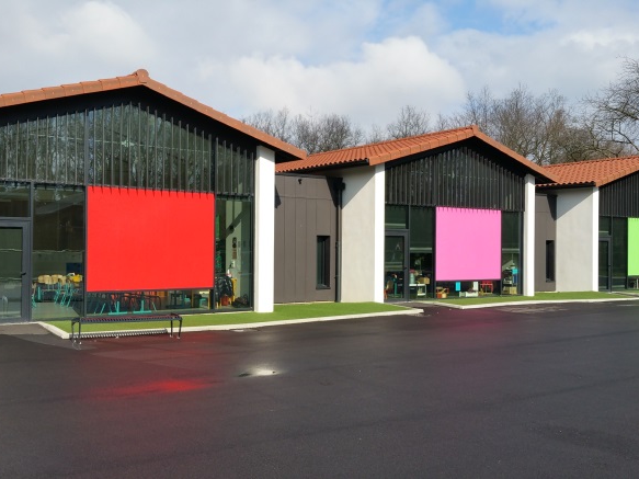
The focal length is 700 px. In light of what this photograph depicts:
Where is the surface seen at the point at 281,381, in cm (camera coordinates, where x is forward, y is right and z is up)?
(889, -49, -181)

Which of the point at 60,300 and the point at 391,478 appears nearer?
the point at 391,478

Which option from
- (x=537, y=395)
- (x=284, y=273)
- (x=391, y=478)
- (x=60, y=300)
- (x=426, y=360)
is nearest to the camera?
(x=391, y=478)

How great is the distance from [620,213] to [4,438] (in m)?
25.6

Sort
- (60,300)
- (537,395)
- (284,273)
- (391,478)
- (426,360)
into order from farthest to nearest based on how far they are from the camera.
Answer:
(284,273) > (60,300) > (426,360) > (537,395) > (391,478)

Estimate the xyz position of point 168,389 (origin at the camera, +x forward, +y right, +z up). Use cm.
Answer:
(836, -181, -179)

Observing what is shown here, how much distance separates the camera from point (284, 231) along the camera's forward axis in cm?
1999

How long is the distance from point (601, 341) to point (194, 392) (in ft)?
27.2

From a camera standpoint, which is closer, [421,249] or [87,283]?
[87,283]

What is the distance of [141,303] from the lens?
53.1 feet

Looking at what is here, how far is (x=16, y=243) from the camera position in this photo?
14663mm

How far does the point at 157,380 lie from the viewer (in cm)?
888

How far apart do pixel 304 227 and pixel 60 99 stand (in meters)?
7.91

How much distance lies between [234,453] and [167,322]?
9.17 metres

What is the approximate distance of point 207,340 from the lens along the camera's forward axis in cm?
1268

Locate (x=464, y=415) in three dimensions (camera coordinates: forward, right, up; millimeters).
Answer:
(7220, 1496, -1825)

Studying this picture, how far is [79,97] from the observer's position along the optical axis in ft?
49.9

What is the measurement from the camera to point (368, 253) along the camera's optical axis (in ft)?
66.2

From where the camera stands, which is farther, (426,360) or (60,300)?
(60,300)

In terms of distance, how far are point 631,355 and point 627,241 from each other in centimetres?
1763

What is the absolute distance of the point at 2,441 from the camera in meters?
6.11

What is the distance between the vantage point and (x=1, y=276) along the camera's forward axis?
47.6 ft

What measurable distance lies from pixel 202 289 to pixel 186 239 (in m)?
1.30
